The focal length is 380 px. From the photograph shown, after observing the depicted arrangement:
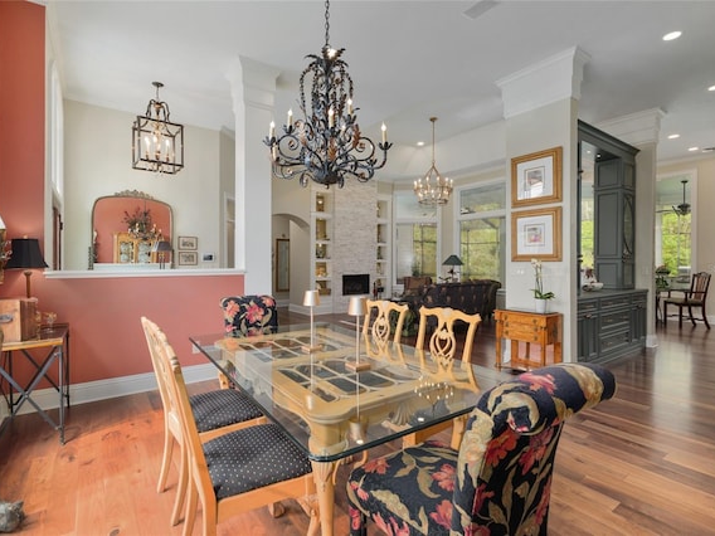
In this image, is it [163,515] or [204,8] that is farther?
[204,8]

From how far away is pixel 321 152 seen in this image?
8.64 feet

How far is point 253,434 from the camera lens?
5.55ft

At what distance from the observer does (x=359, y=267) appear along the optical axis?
9331 millimetres

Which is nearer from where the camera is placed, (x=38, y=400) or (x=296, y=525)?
(x=296, y=525)

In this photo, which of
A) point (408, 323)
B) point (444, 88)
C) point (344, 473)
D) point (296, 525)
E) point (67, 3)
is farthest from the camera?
point (408, 323)

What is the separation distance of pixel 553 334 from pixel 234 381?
11.3ft

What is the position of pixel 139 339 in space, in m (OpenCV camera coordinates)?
(-2.09, 0.68, 3.59)

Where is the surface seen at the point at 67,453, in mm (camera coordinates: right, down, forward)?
(-1892, 1210, 2436)

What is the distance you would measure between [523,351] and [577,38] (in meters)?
3.28

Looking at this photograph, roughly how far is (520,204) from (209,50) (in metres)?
3.76

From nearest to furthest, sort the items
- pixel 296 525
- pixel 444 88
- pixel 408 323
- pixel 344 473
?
pixel 296 525 < pixel 344 473 < pixel 444 88 < pixel 408 323

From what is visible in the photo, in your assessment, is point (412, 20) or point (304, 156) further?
point (412, 20)

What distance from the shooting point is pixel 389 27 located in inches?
138

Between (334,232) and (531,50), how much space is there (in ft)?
18.6

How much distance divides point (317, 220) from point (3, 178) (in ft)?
21.2

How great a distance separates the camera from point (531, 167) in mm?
4339

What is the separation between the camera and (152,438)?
2.67 meters

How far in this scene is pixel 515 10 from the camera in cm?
329

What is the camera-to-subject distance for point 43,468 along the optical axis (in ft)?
7.40

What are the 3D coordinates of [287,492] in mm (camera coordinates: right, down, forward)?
(-268, 859, 1446)

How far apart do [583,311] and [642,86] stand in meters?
2.91

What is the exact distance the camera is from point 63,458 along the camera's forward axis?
7.79ft
